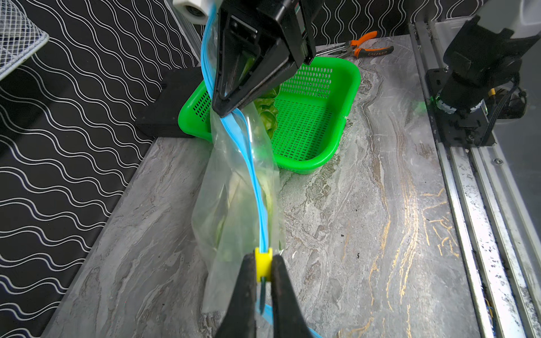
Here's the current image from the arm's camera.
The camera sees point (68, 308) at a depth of 38.7 cm.
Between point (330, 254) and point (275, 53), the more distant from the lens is point (330, 254).
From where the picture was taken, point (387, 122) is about 41.8 cm away.
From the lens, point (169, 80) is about 61.1 cm away.
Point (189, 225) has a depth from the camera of 41.1 cm.
